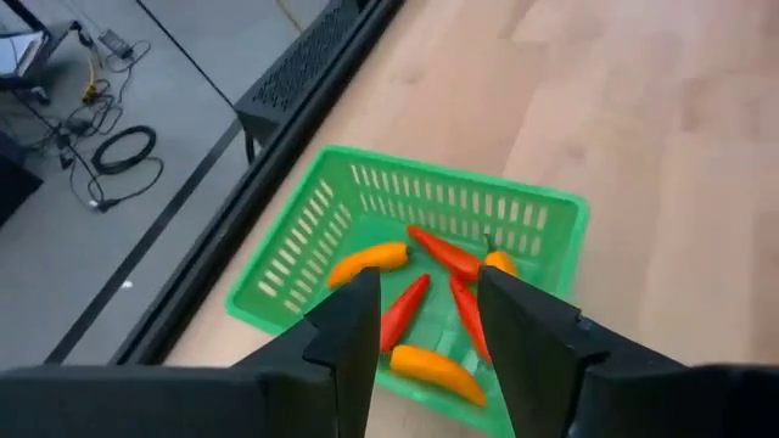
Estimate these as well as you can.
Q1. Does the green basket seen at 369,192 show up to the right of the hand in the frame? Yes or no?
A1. No.

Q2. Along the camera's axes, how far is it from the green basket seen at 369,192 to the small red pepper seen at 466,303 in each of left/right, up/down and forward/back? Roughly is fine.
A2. Right 5 cm, then down 6 cm, then back 4 cm.

